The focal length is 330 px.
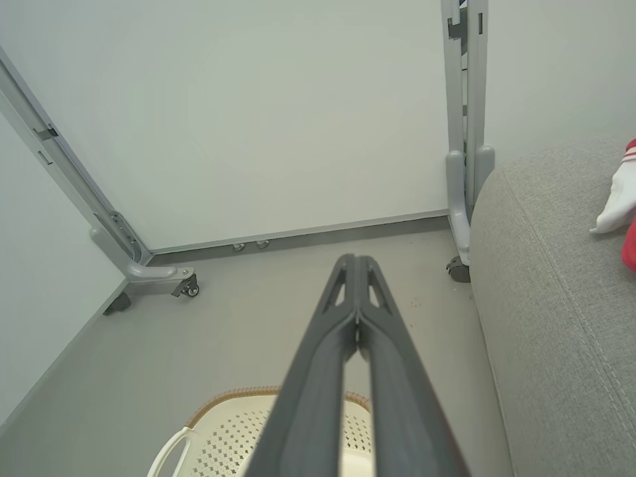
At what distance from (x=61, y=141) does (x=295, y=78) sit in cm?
65.3

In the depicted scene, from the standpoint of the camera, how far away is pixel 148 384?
769mm

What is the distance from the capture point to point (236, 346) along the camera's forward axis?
30.58 inches

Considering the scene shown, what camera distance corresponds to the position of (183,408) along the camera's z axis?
689 mm

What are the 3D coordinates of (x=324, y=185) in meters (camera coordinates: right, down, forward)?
(0.017, -0.136, 0.847)

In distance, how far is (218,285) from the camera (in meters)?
0.983

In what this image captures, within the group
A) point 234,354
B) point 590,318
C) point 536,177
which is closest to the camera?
point 590,318

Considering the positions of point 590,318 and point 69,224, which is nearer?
point 590,318

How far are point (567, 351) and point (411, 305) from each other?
470 mm

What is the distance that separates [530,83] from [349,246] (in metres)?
0.579

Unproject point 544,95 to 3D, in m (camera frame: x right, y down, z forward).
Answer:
(0.468, -0.297, 0.629)

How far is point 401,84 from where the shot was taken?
0.672 m

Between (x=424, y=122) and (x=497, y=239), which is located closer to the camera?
(x=497, y=239)

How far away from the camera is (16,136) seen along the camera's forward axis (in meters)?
0.749

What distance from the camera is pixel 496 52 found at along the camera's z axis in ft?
1.973

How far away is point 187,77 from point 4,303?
615 mm

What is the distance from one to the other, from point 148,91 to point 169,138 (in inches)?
4.44

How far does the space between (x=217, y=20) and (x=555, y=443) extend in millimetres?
830

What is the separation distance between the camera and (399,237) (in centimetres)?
91.0

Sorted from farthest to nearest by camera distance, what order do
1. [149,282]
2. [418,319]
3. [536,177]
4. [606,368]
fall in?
[149,282] > [418,319] > [536,177] > [606,368]

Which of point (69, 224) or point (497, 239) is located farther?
point (69, 224)

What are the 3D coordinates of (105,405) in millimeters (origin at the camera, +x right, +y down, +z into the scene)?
(-478, 378, 759)

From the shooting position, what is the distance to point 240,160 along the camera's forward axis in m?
0.843
